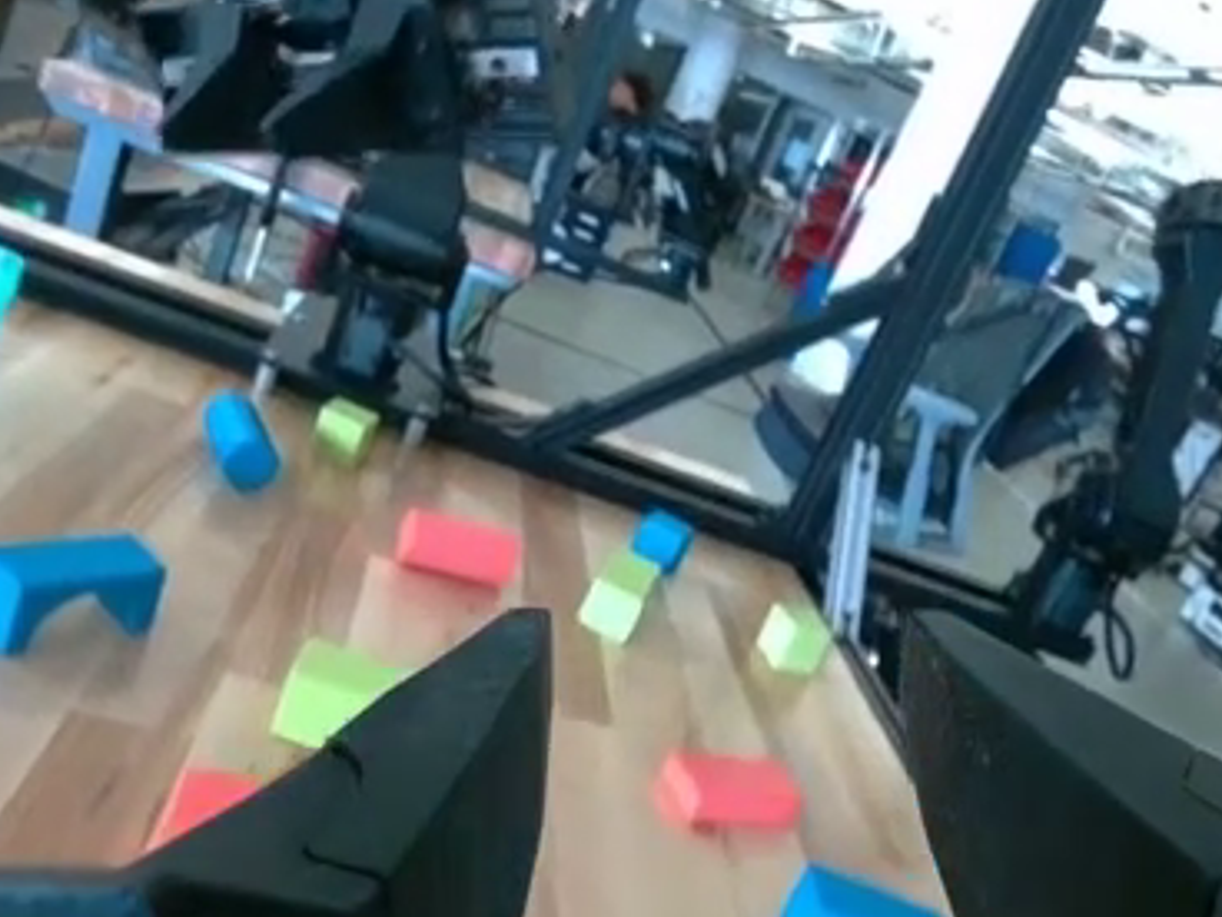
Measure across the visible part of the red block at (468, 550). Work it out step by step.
True size ≈ 7.0 cm
Endpoints: (398, 534), (518, 562)
Size in the image = sqrt((518 - 398)^2 + (562 - 534)^2) = 123 px
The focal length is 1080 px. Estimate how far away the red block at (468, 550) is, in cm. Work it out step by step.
Distance from the camera = focal length * true size / size in the image = 1080 * 7.0 / 123 = 61.5 cm
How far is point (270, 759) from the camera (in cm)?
40.4
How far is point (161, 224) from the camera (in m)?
2.40
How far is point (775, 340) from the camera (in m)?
0.80
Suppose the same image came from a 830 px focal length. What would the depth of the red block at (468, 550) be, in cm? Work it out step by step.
Distance from the camera = focal length * true size / size in the image = 830 * 7.0 / 123 = 47.2 cm
